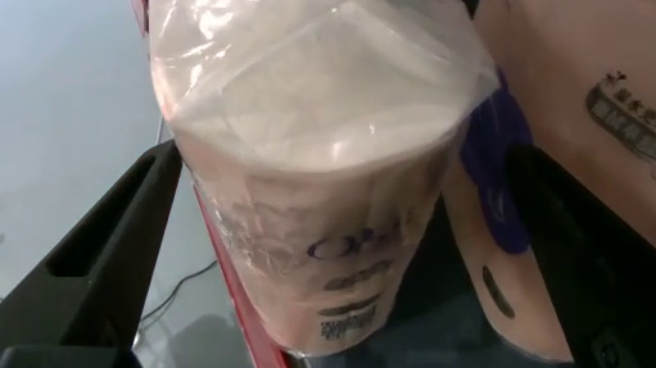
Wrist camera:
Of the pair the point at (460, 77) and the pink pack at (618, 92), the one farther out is the pink pack at (618, 92).
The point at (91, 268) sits 8.1 centimetres from the camera.
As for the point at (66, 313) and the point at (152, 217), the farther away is the point at (152, 217).
